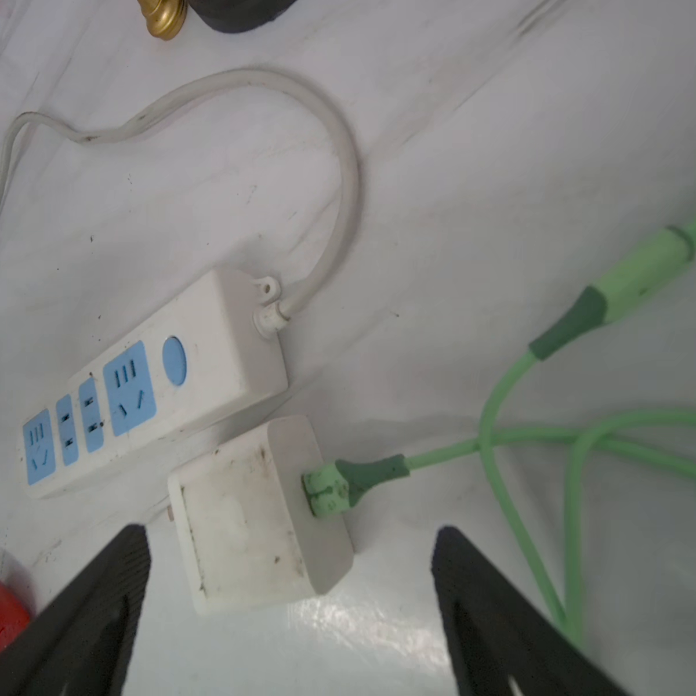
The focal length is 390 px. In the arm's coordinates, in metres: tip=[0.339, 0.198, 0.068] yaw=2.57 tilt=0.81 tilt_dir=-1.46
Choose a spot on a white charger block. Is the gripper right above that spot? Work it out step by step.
White charger block: pixel (260, 518)
Going straight down, the gripper lands at: (379, 502)
Gap right in the picture: about -0.028 m
Gap up in the picture: about -0.003 m
Picture right, in the arm's axes = (cos(yaw), sin(yaw)) = (cos(2.57), sin(2.57)) = (-0.841, 0.541)
Picture up, in the arm's axes = (-sin(yaw), cos(yaw)) = (-0.541, -0.841)
Move = gap right * picture right + gap up * picture up = -0.028 * (-0.841, 0.541) + (-0.003) * (-0.541, -0.841) = (0.025, -0.013) m
Goal = tip + move = (0.339, 0.198) + (0.025, -0.013) = (0.364, 0.185) m
Distance to move = sqrt(0.025^2 + (-0.013)^2) = 0.028 m
Lined up (within 0.02 m)? 0.028 >= 0.02, so no
